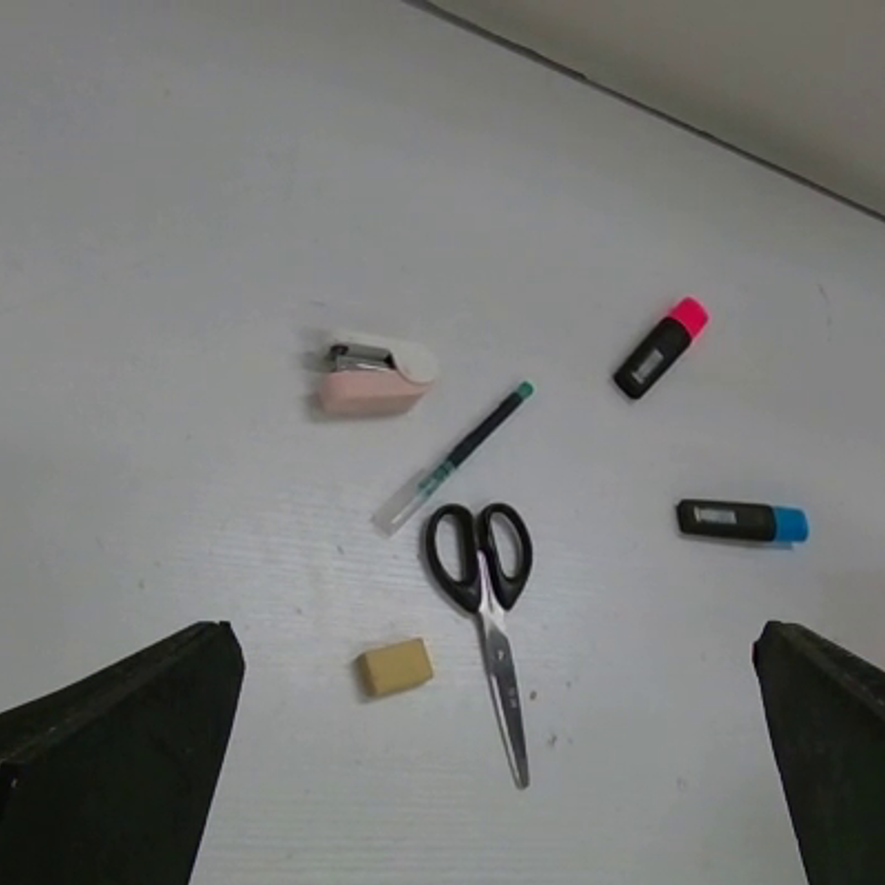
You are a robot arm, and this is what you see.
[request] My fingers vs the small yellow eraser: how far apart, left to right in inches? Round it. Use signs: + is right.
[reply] -2
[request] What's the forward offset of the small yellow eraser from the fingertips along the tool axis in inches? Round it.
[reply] 6
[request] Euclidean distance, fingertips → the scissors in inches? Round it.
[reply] 13
